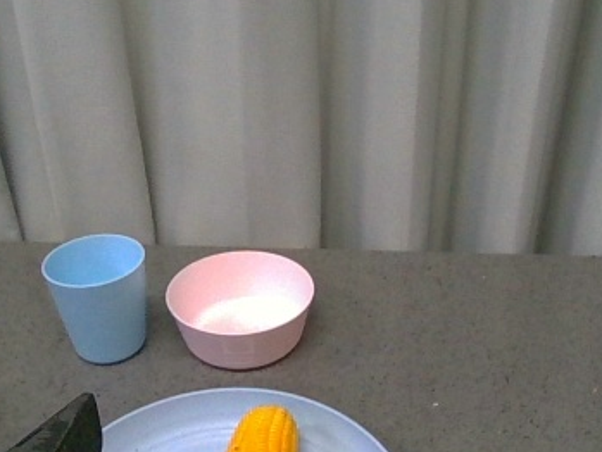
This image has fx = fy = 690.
How far does the camera sit from pixel 78,421? Reply in plain English. -> The distance from the camera to pixel 78,421 is 0.09 m.
Any idea how far pixel 259,154 is from pixel 78,421? Reply in plain English. -> Measured in 3D, the distance from pixel 259,154 to pixel 78,421 is 0.57 m.
How far off is pixel 259,154 from whoever took this picture? Reply in plain English. -> Pixel 259,154 is at a depth of 0.65 m.
